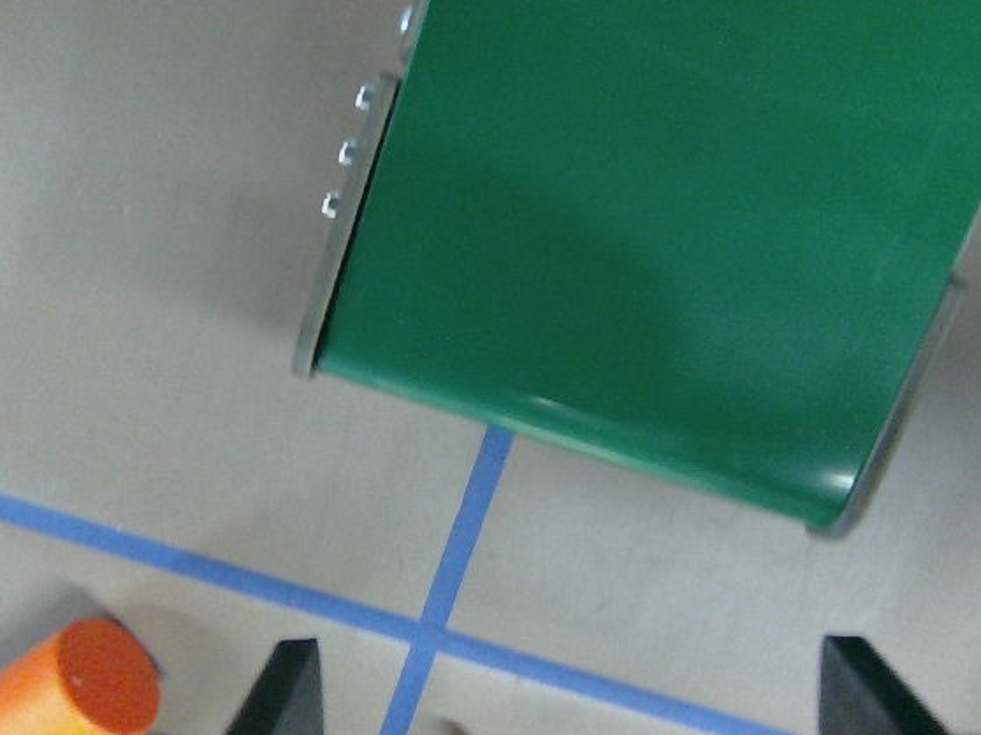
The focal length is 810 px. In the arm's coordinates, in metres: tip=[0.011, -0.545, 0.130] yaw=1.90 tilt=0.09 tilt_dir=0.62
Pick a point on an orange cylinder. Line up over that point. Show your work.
Orange cylinder: at (74, 700)
Spot straight below the gripper: (536, 446)
Gap right in the picture: about -0.150 m
Gap up in the picture: about -0.069 m
Picture right, in the arm's axes = (cos(yaw), sin(yaw)) = (cos(1.90), sin(1.90)) = (-0.323, 0.946)
Picture up, in the arm's axes = (-sin(yaw), cos(yaw)) = (-0.946, -0.323)
Move = gap right * picture right + gap up * picture up = -0.150 * (-0.323, 0.946) + (-0.069) * (-0.946, -0.323) = (0.114, -0.120) m
Target = tip + move = (0.011, -0.545) + (0.114, -0.120) = (0.125, -0.665) m
Length of the move = sqrt(0.114^2 + (-0.120)^2) = 0.166 m
Already lined up (within 0.02 m)? 0.166 >= 0.02, so no
